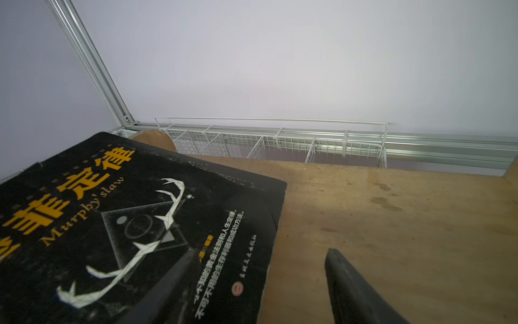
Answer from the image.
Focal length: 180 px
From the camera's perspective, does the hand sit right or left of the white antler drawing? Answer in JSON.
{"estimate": "right"}

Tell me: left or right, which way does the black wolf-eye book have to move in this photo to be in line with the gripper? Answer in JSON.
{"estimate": "right"}

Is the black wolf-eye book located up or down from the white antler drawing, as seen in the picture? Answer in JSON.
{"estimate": "up"}

